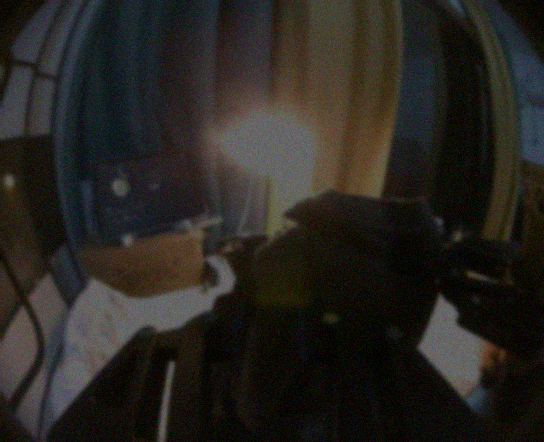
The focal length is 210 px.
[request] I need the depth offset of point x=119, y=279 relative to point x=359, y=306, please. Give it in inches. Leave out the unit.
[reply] 8.7
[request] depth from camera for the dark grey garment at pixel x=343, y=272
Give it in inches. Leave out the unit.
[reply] 4.6
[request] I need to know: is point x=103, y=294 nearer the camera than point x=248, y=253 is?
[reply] No
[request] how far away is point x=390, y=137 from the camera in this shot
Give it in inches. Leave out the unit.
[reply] 18.0
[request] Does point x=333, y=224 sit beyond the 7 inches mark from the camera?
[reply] No
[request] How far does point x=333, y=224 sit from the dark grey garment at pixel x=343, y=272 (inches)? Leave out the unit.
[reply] 1.2
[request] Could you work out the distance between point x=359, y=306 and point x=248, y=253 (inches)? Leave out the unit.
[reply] 2.9
